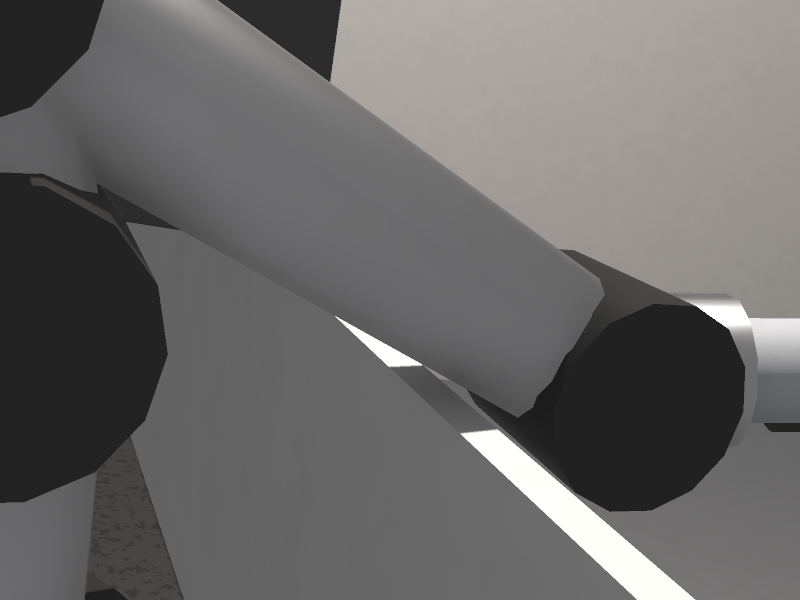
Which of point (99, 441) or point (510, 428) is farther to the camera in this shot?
point (510, 428)

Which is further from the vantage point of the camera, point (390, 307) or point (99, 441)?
point (390, 307)

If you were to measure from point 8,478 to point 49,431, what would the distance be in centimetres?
1.9

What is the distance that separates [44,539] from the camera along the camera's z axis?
0.35 metres

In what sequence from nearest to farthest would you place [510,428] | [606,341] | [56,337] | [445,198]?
1. [56,337]
2. [445,198]
3. [606,341]
4. [510,428]

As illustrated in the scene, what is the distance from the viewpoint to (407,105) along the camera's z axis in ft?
12.22

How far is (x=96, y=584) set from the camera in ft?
1.44

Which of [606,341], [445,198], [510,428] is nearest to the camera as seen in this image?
[445,198]

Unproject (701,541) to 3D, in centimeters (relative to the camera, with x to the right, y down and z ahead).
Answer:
(85.4, 68.4, 292.1)

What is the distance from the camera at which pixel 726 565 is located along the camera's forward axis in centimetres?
279.4

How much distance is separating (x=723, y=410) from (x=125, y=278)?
0.30 m

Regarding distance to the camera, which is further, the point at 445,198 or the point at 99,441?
the point at 445,198

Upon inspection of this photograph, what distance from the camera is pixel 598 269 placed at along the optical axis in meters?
0.52

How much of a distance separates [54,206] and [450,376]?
0.21 metres

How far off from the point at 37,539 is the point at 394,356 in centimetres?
21.2

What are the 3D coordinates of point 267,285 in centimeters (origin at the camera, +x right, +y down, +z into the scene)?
(-9.1, -1.0, 70.7)

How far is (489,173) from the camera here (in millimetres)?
3841

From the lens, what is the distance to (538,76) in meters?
3.78

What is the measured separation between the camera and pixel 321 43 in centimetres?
68.5

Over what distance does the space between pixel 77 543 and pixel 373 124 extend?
7.45 inches

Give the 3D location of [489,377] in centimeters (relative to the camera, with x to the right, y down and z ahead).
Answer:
(3.9, 3.4, 45.3)

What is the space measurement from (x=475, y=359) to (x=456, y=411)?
2.6cm

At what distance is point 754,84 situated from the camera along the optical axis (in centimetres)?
393.4
